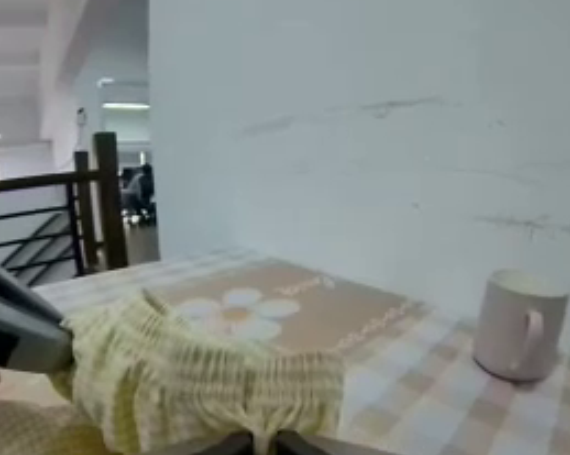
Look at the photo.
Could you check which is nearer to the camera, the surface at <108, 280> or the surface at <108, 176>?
surface at <108, 280>
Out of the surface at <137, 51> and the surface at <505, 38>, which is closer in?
surface at <505, 38>
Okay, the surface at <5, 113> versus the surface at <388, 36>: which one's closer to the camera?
surface at <388, 36>
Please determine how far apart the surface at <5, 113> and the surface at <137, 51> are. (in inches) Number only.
94.8
